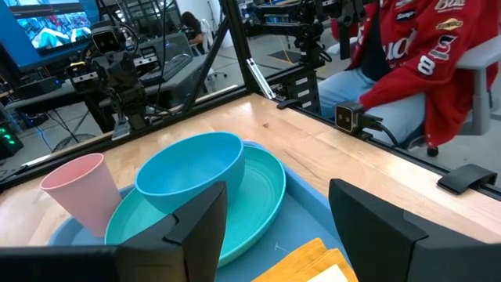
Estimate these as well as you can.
tcp to the orange napkin at (310, 259) along the approach axis, how far
Report lengths in m. Answer in JSON. Answer: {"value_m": 0.091}
The gripper should point straight at the orange napkin at (310, 259). How far must it move in each in-plane direction? Report lengths in m. Answer in JSON. Use signs: + is right and down. Answer: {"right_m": 0.044, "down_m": 0.129}
